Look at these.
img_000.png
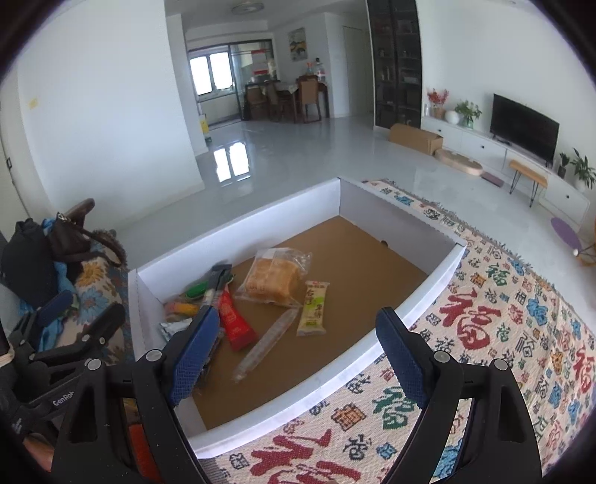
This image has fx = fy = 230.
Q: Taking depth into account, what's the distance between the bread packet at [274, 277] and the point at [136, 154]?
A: Estimated: 1747 mm.
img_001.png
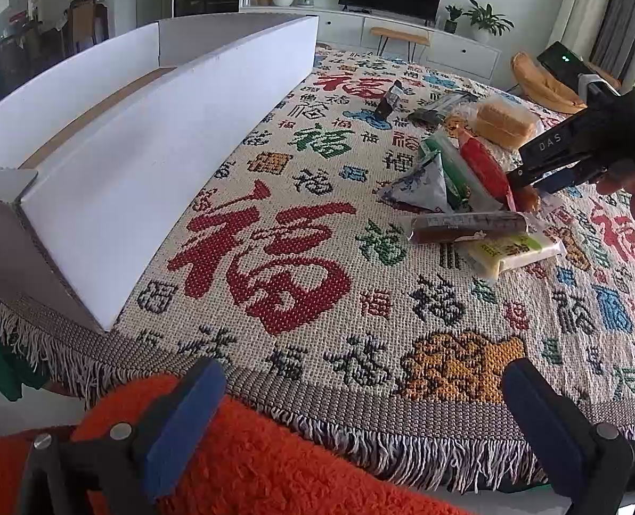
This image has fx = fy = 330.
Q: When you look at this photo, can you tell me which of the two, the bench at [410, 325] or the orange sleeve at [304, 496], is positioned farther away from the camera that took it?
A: The bench sits farther back.
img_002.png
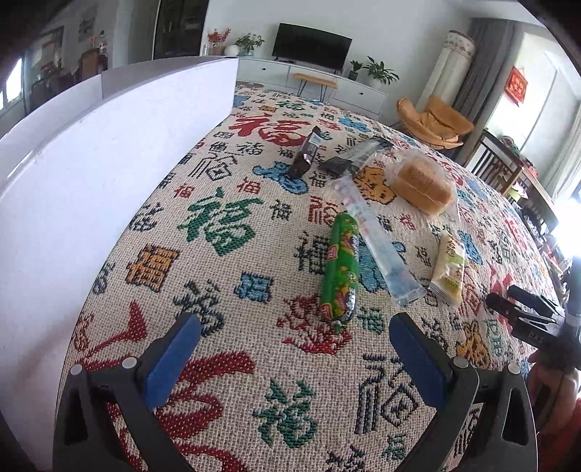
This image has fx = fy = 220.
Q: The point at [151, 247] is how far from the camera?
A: Looks like 141 mm.
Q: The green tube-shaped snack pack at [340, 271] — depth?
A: Roughly 141 mm from the viewpoint.
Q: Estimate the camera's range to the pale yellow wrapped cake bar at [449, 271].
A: Depth: 175 mm.
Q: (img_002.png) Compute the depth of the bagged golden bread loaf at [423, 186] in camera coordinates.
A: The depth is 224 mm.
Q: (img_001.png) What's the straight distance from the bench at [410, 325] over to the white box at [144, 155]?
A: Just about 185 mm.
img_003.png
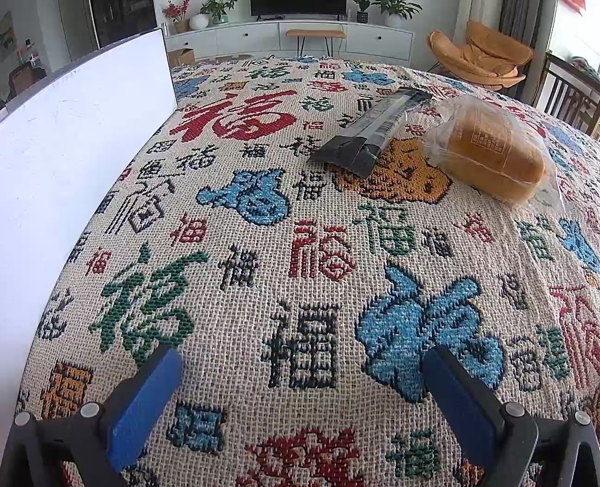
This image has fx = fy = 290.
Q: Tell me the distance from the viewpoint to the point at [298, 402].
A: Depth: 96 mm.
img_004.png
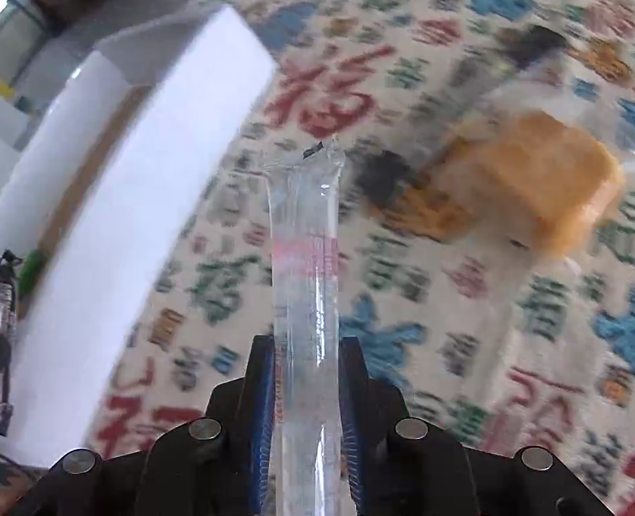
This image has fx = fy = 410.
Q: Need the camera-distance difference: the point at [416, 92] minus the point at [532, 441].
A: By about 132 mm.
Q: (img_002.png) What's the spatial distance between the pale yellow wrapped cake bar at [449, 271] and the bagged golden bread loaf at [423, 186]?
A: Somewhere around 107 mm.
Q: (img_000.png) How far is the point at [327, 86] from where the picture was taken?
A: Roughly 3482 mm.
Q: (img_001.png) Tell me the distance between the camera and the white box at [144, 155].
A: The white box at [144, 155] sits about 166 mm away.
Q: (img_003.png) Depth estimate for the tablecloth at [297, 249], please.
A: Estimated at 144 mm.
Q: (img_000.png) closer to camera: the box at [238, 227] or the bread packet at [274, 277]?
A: The bread packet is closest.
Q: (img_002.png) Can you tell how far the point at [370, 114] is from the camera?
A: About 2227 mm.
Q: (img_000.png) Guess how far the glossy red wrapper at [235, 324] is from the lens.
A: Approximately 320 mm.
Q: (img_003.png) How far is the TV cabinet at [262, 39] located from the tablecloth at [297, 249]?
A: Approximately 2716 mm.
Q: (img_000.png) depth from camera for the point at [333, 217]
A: Maybe 532 mm.
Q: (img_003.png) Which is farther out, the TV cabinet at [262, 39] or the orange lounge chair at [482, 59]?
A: Looks like the TV cabinet.
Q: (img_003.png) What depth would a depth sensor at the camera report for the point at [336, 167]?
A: Somewhere near 190 mm.
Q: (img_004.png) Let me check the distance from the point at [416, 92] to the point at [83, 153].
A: 487 mm or so.
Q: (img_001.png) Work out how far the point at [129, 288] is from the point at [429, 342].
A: It's about 183 mm.
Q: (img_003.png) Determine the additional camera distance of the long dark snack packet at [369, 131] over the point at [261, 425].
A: 110 mm, approximately.
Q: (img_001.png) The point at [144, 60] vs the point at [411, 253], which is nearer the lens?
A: The point at [411, 253] is closest.
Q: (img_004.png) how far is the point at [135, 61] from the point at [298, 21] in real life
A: Looks like 233 mm.
